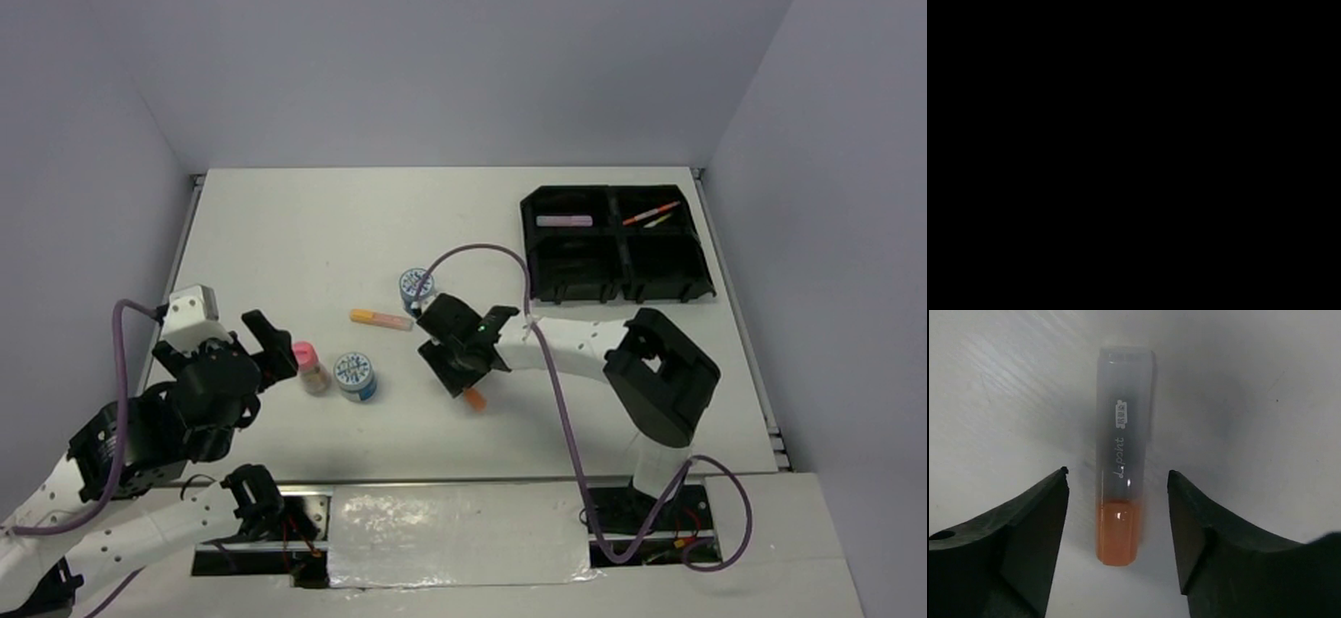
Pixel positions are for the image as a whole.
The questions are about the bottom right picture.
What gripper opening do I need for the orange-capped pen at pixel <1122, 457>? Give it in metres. 0.024 metres
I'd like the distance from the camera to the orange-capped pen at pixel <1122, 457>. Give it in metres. 0.154 metres
